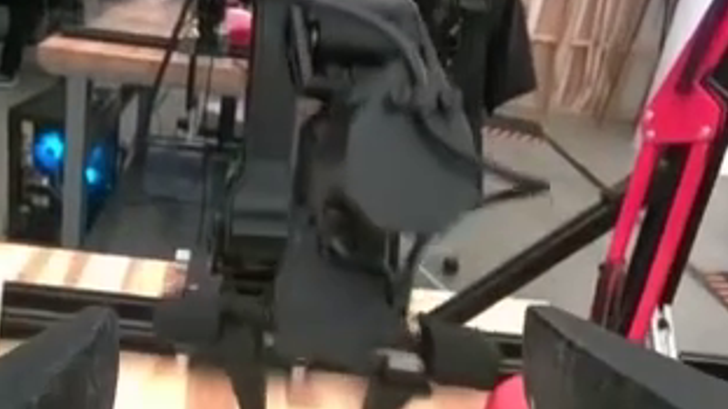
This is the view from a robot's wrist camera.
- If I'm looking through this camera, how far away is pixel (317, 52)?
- around 0.39 metres
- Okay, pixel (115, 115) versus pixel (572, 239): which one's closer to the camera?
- pixel (572, 239)
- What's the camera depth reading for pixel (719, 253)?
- around 3.56 metres
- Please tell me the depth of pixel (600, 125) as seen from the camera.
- around 5.31 metres
